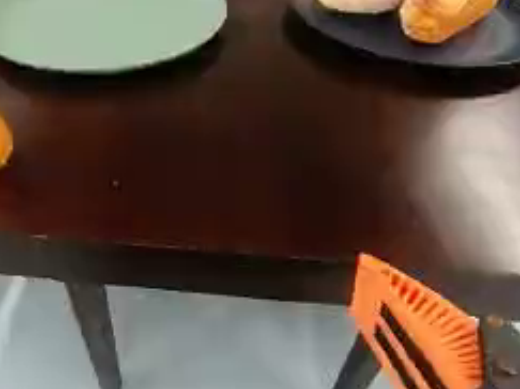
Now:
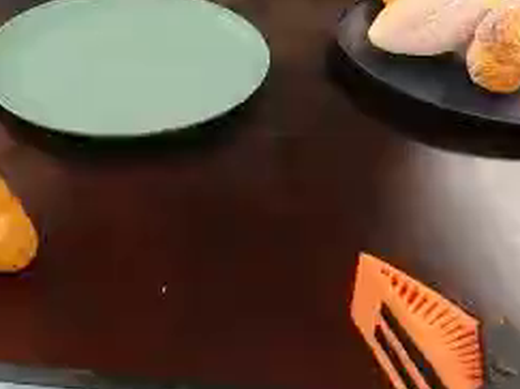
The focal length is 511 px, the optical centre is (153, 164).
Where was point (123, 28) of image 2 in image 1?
out of view
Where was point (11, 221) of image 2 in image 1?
out of view
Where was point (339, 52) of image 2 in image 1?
[291, 10]
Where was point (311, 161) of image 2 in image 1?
[252, 94]
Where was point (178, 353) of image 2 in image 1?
[121, 224]
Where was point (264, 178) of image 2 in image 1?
[209, 106]
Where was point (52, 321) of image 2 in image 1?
[21, 203]
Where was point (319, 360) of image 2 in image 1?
[234, 230]
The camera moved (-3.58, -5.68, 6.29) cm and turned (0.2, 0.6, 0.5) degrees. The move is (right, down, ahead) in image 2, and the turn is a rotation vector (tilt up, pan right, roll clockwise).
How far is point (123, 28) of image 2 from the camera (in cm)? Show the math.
In image 1: out of view, so can't triangulate
Depth by eye: about 51.6 cm
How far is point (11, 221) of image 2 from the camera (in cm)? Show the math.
In image 1: out of view, so can't triangulate
Depth by eye: about 28.6 cm
